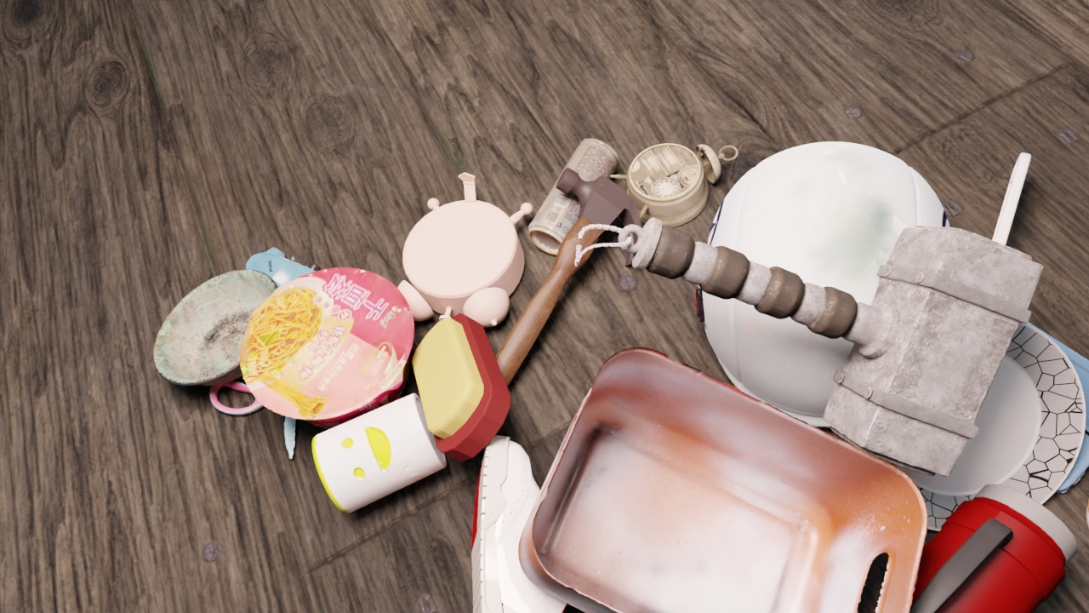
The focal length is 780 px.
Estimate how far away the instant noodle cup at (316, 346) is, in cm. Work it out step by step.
Edge pixels: (241, 347), (413, 347)
Actual span parallel to the image plane ≈ 18.2 cm
Span in pixels = 413 - 241 = 172 px
Distance from the camera = focal length · actual span / span in pixels = 780 · 18.2 / 172 = 82.5 cm
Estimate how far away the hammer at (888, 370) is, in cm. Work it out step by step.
Edge pixels: (582, 226), (980, 409)
Actual span parallel to the image plane ≈ 32.7 cm
Span in pixels = √((980 - 582)² + (409 - 226)²) = 438 px
Distance from the camera = focal length · actual span / span in pixels = 780 · 32.7 / 438 = 58.2 cm
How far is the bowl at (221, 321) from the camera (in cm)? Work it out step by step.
Edge pixels: (232, 271), (185, 386)
Actual span parallel to the image plane ≈ 14.1 cm
Span in pixels = √((232 - 185)² + (386 - 271)²) = 124 px
Distance from the camera = focal length · actual span / span in pixels = 780 · 14.1 / 124 = 88.7 cm
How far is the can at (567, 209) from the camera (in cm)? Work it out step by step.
Edge pixels: (606, 142), (535, 246)
Actual span parallel to the image plane ≈ 14.3 cm
Span in pixels = √((606 - 535)² + (246 - 142)²) = 126 px
Distance from the camera = focal length · actual span / span in pixels = 780 · 14.3 / 126 = 88.5 cm
